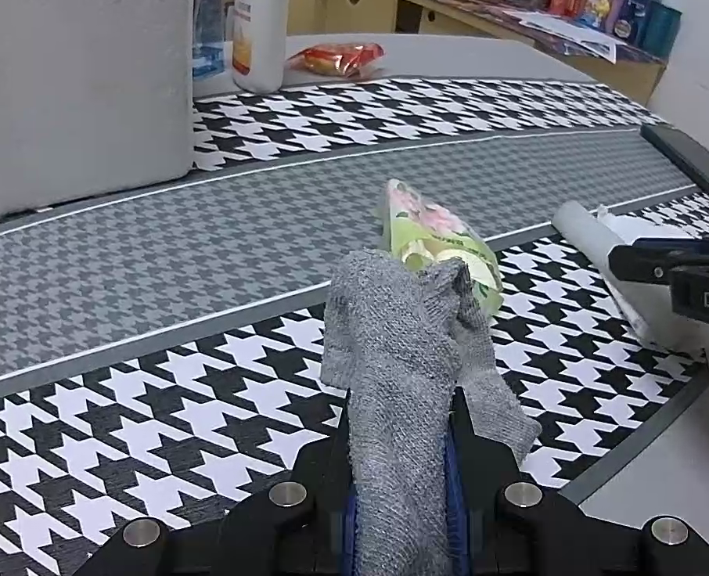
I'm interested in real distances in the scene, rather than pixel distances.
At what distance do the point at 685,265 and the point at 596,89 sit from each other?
0.47 m

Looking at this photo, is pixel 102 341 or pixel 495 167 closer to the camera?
pixel 102 341

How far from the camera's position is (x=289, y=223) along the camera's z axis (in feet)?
0.80

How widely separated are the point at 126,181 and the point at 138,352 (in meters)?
0.12

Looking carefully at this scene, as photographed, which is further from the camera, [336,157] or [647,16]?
[647,16]

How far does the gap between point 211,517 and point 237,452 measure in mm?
25

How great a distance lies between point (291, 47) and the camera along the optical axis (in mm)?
474

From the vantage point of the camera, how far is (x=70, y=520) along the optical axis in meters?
0.12

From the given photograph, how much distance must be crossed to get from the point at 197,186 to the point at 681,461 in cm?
27.8

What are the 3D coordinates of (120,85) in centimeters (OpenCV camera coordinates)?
(-12.1, -10.0, 20.8)

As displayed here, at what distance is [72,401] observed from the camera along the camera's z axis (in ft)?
0.51

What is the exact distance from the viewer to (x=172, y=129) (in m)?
0.24

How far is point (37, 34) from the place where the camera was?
0.557 feet

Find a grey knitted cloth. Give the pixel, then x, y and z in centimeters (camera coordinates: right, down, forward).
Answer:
[400,398], at (0.9, 2.3, 9.9)

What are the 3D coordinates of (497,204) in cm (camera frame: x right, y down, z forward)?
(8.6, -5.1, 28.0)

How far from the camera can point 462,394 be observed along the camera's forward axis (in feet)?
0.36

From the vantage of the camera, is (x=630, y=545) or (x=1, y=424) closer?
(x=630, y=545)

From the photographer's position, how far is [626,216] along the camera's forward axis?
0.28 metres
